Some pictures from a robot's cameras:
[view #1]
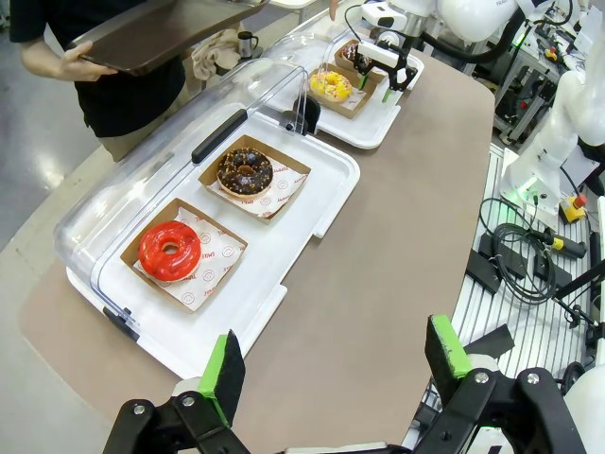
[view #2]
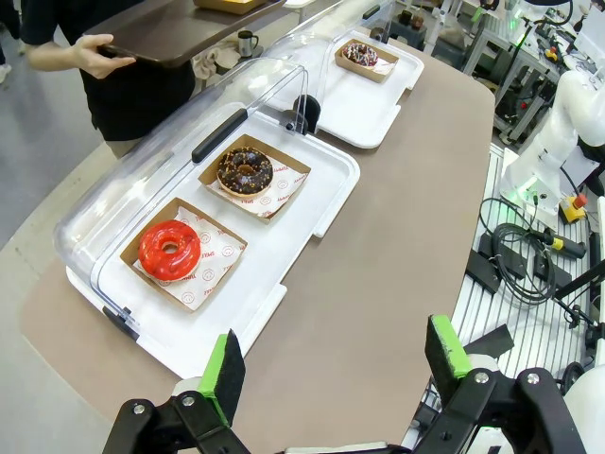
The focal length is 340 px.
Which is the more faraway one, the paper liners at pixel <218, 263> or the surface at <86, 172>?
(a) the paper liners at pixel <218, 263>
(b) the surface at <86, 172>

b

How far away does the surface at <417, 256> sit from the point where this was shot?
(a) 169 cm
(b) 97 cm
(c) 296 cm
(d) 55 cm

d

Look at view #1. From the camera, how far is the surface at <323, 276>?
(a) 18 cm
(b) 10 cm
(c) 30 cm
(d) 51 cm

d

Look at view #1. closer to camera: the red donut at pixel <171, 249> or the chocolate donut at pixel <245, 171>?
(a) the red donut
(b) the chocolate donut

a

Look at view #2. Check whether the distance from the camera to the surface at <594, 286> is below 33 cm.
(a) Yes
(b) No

b

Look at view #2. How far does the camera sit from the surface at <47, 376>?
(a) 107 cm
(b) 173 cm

a

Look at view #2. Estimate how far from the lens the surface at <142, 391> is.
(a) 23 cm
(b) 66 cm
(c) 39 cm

c

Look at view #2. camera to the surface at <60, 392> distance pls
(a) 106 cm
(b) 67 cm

a

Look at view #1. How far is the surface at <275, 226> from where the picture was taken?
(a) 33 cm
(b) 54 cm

b

